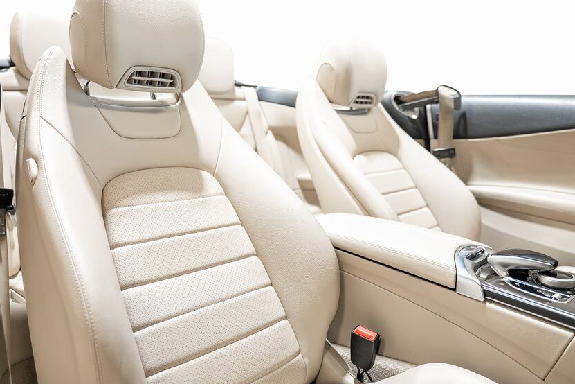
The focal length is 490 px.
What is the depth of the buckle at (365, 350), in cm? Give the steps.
Endpoints: (364, 326), (362, 382)
True size ~ 10.9 cm
Size in the image = sqrt((364 - 362)**2 + (382 - 326)**2) = 56 px
Distance from the camera = focal length * true size / size in the image = 490 * 10.9 / 56 = 95.4 cm
